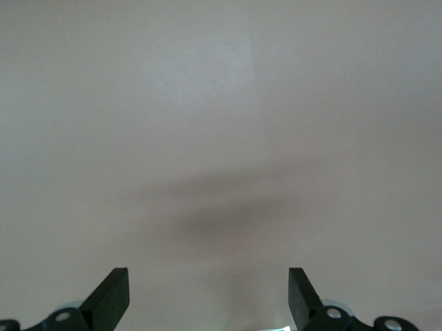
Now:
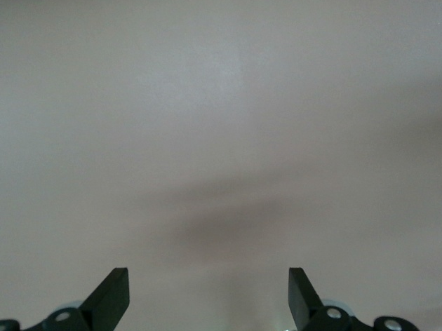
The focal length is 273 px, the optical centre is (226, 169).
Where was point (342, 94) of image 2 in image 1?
[353, 90]
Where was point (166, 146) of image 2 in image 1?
[172, 138]
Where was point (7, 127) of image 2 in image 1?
[6, 113]
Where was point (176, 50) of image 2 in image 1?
[186, 38]
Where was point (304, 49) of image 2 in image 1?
[318, 42]
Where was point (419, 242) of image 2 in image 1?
[423, 242]
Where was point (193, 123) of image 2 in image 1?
[201, 114]
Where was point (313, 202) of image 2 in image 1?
[320, 199]
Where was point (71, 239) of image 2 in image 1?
[70, 230]
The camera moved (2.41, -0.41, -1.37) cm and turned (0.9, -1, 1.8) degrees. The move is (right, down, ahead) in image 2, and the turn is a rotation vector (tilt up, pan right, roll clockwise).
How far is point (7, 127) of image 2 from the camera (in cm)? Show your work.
Match in image 1: (6, 113)
Lens distortion: small
With the camera's turn undone = (6, 113) rotated by (-0.9, 1, -1.8) degrees = (13, 125)
Shift in x = 13 - 7 = 6 px, too small to triangulate
Depth ≈ 55.2 cm
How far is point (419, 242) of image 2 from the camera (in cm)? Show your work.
Match in image 1: (423, 242)
Lens distortion: small
With the camera's turn undone = (423, 242) rotated by (-0.9, 1, -1.8) degrees = (434, 241)
Shift in x = 434 - 419 = 15 px
Pixels from centre = 434 - 226 = 208 px
Depth = (focal length * move right - pixels from centre * move ahead) / shift = (273 * 2.41 - 208 * (-1.37)) / 15 = (657.93 - (-284.96)) / 15 = 942.89 / 15 = 62.9 cm
